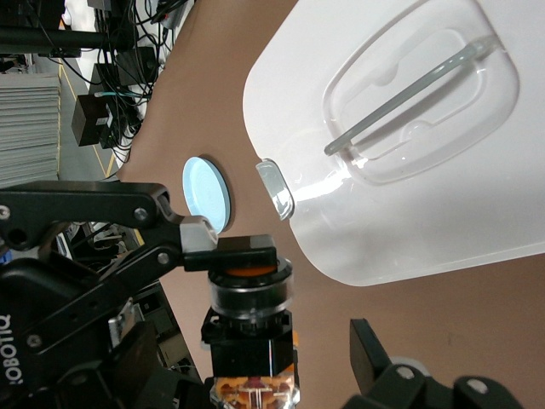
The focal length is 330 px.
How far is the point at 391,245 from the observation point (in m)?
0.264

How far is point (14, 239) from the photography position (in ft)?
0.591

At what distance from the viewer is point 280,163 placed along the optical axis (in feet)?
1.072

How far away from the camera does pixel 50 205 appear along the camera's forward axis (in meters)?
0.176

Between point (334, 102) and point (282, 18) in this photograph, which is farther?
point (282, 18)

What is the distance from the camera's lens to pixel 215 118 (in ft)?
2.209

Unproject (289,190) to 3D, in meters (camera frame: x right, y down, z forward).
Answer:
(0.015, -0.015, 0.330)

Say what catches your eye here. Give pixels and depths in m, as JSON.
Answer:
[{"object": "orange switch", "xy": [251, 294], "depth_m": 0.181}]

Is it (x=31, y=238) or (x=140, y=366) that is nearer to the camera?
(x=140, y=366)

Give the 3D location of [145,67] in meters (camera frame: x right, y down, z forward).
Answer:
(-0.329, -0.351, 0.833)

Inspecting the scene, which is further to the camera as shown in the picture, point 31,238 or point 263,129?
point 263,129

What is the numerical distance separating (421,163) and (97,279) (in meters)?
0.219

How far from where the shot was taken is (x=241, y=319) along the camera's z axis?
18.5 centimetres

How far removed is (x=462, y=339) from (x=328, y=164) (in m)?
0.292

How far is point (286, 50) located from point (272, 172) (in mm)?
115

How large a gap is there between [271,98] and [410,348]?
1.270 feet

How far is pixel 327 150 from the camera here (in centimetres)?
24.5

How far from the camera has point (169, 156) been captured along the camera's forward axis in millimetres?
884
